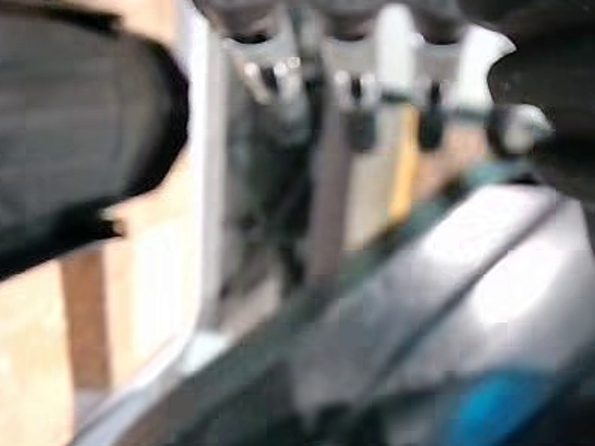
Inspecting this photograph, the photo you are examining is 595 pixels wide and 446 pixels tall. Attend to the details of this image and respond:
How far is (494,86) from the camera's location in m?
0.07

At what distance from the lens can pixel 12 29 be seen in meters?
0.27

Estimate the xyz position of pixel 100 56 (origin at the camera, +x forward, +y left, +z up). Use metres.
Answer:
(0.351, 0.134, 0.115)

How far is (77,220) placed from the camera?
360mm

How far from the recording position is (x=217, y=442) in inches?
7.27

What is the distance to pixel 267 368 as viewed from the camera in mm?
165

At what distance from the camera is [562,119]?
0.06m

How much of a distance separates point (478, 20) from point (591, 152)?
29 mm

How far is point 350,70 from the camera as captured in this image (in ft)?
0.51

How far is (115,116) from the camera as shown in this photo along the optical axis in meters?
0.38

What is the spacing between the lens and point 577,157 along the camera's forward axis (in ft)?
0.20

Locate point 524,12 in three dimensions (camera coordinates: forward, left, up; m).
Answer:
(0.060, -0.032, 0.030)

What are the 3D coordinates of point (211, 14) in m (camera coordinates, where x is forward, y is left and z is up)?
(0.117, 0.020, 0.050)
